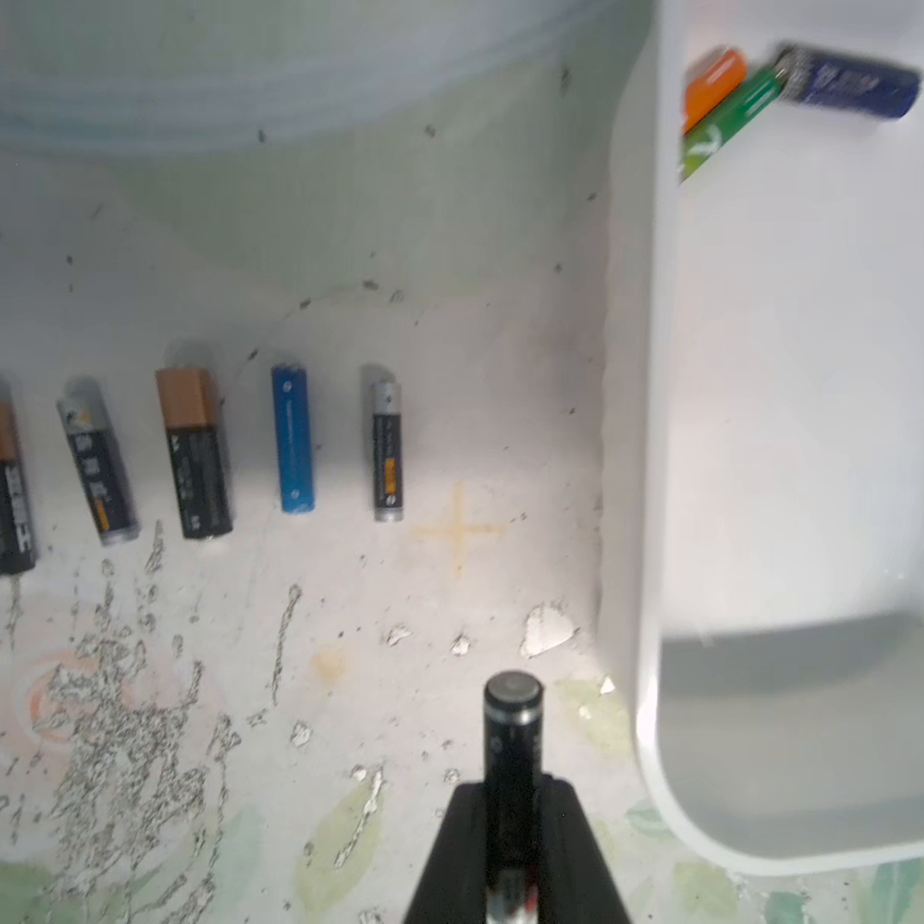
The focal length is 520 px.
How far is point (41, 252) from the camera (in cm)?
15.1
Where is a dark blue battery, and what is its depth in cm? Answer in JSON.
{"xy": [828, 78], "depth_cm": 16.5}
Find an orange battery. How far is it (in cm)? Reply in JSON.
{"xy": [714, 82], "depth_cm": 16.2}
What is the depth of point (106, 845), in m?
0.180
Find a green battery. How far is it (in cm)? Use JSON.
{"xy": [761, 88], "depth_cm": 16.4}
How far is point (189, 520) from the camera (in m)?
0.156
